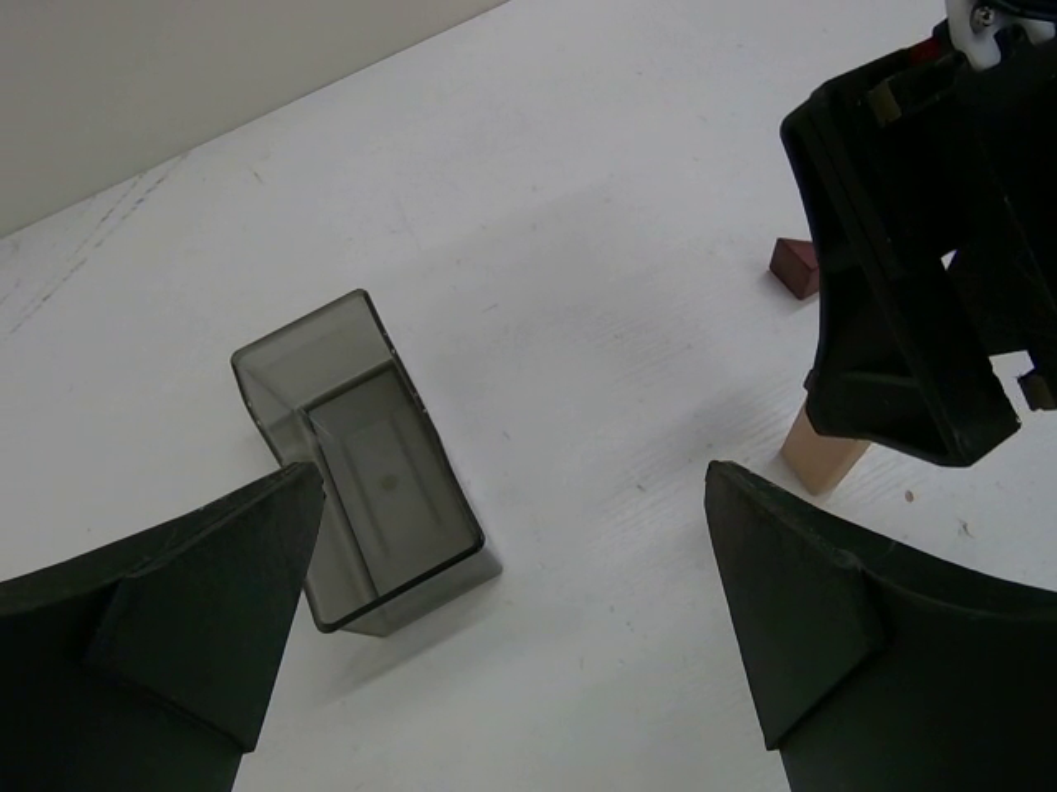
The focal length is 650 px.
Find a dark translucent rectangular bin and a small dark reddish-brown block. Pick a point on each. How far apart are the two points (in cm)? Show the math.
Dark translucent rectangular bin: pixel (327, 391), depth ≈ 39.0 cm
Small dark reddish-brown block: pixel (795, 264), depth ≈ 36.0 cm
Difference in the image plane ≈ 27.9 cm
Depth difference = 39.0 - 36.0 = 3.0 cm
Total distance = √(difference in the image plane² + depth difference²) = √(27.9² + 3.0²) = 28.1 cm
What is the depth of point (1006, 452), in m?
0.319
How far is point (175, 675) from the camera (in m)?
0.092
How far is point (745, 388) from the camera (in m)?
0.355
